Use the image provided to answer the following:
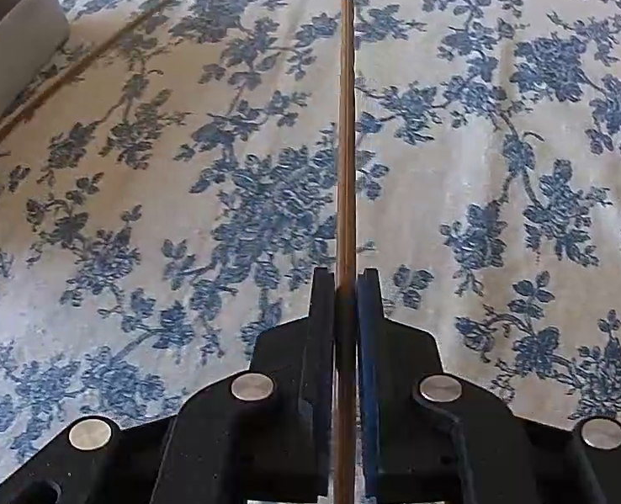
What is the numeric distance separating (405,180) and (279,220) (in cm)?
6.4

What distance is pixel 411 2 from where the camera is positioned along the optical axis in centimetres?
32.2

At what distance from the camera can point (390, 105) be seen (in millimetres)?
275

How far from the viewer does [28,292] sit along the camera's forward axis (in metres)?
0.23

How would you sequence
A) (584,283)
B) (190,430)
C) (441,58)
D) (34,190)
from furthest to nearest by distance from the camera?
(441,58)
(34,190)
(584,283)
(190,430)

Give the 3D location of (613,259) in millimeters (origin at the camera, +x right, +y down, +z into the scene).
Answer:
(140, 9, 213)

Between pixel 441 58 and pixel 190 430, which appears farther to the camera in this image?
pixel 441 58

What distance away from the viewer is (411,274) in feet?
0.73

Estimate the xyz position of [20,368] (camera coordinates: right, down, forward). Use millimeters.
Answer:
(-136, 61, 215)

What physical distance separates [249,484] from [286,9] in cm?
32.5

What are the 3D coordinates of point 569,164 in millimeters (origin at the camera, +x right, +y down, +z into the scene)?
(134, -42, 242)

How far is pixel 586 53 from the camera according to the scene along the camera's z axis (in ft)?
0.93

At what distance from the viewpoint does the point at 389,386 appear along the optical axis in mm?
87

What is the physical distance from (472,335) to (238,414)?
5.82 inches

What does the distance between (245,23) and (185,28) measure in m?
0.04

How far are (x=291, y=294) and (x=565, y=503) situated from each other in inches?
6.48

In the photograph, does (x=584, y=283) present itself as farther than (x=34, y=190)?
No

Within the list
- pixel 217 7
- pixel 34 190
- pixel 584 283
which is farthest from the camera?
pixel 217 7

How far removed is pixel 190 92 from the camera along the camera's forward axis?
0.29 m

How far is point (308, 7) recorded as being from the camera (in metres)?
0.33

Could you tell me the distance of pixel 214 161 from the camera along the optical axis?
0.27m

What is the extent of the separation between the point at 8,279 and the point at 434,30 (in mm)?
294

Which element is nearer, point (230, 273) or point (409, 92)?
point (230, 273)
